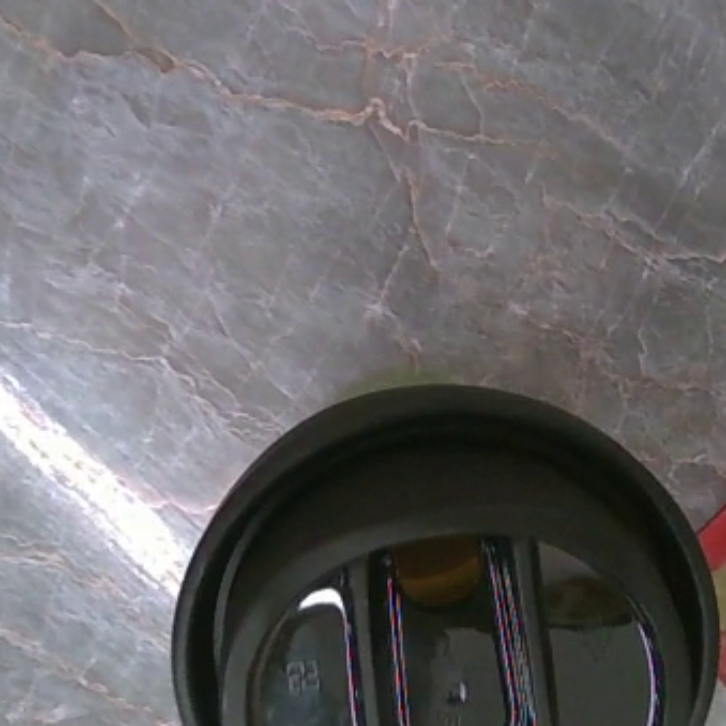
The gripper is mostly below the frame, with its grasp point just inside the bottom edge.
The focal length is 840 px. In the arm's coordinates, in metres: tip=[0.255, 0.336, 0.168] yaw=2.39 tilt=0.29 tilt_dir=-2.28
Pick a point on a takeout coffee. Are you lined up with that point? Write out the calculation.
Takeout coffee: pixel (448, 643)
Going straight down, the gripper lands at: (372, 601)
Offset right in the picture ~ 0.011 m
Offset up in the picture ~ -0.007 m
Picture right, in the arm's axes = (cos(yaw), sin(yaw)) = (cos(2.39), sin(2.39)) = (-0.731, 0.683)
Picture up, in the arm's axes = (-sin(yaw), cos(yaw)) = (-0.683, -0.731)
Move = offset right * picture right + offset up * picture up = 0.011 * (-0.731, 0.683) + (-0.007) * (-0.683, -0.731) = (-0.003, 0.013) m
New position = tip + move = (0.255, 0.336) + (-0.003, 0.013) = (0.252, 0.349) m
Length of the move = sqrt((-0.003)**2 + 0.013**2) = 0.013 m
Lined up (within 0.02 m)? 0.013 < 0.02, so yes
